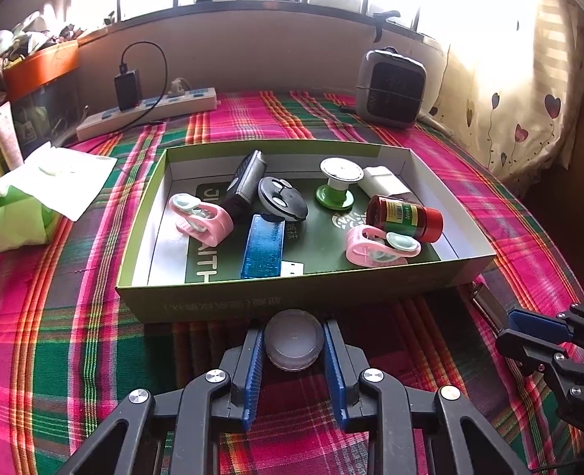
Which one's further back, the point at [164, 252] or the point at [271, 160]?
Comparing how far the point at [164, 252] and the point at [271, 160] are from the camera, the farther is the point at [271, 160].
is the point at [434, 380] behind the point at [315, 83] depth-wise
No.
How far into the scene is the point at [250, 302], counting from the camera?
From the viewpoint of this photo, the point at [250, 302] is 4.9 in away.
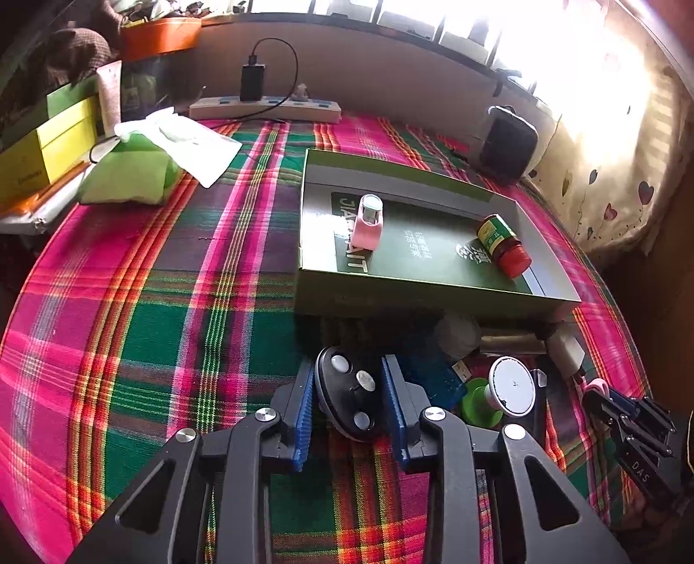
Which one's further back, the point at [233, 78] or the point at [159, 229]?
Comparing how far the point at [233, 78] and the point at [159, 229] are from the camera, the farther is the point at [233, 78].
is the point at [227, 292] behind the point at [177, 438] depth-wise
Yes.
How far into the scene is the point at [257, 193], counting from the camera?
From the viewpoint of this photo, the point at [257, 193] is 8.2 in away.
